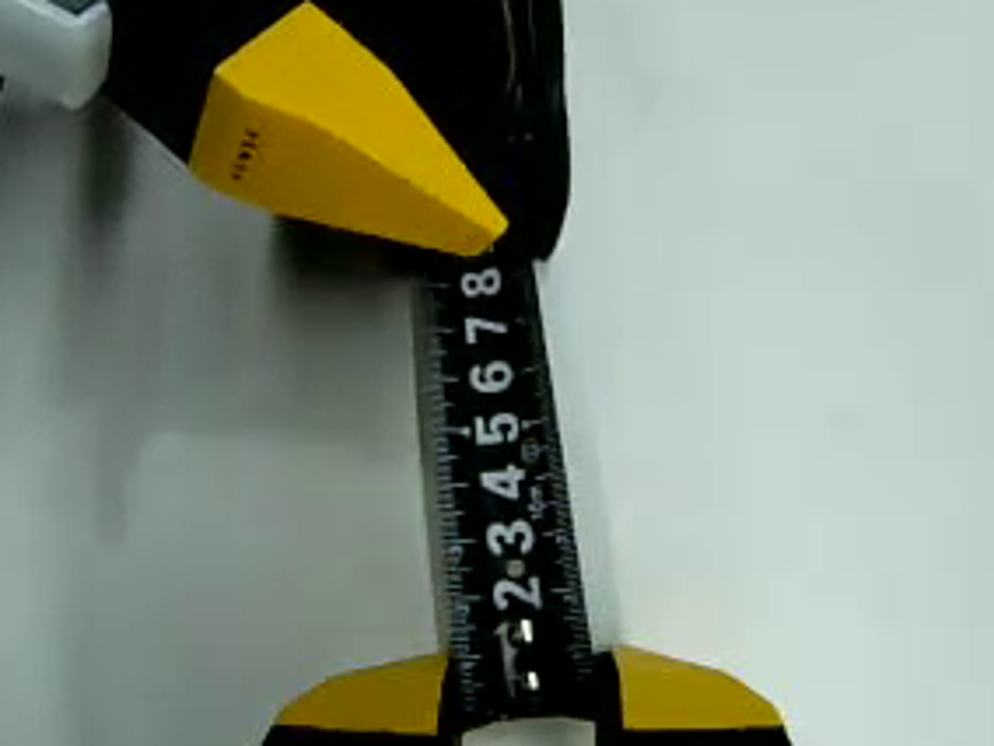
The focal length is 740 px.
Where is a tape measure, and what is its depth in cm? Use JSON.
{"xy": [516, 628], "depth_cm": 10.5}
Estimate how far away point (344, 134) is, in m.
0.11
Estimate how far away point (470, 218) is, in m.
0.12
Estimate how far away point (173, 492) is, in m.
0.14
